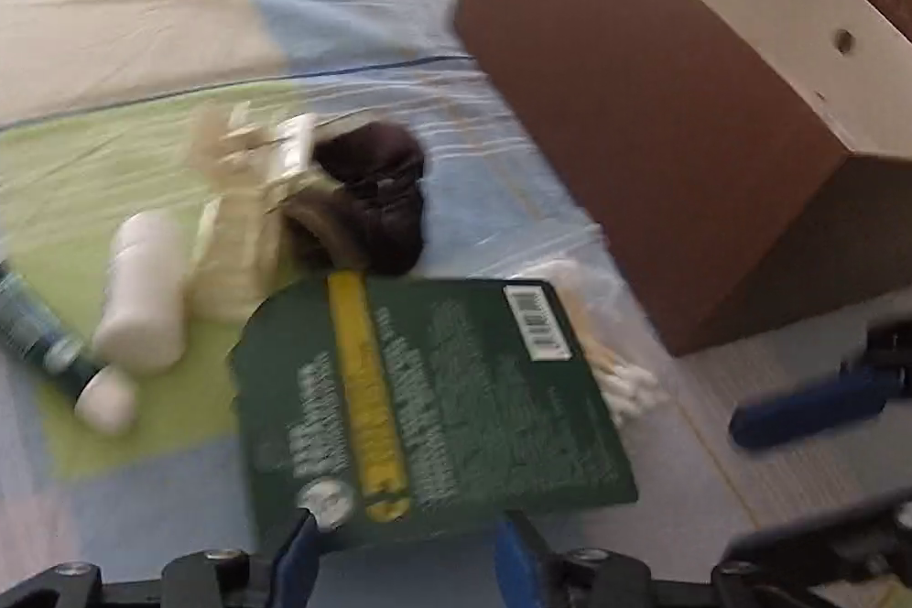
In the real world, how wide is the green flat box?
10.0 centimeters
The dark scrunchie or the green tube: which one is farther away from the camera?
The dark scrunchie
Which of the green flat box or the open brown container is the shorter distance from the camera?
The green flat box
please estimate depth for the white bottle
19.2 centimeters
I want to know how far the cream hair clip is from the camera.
20.8 centimeters
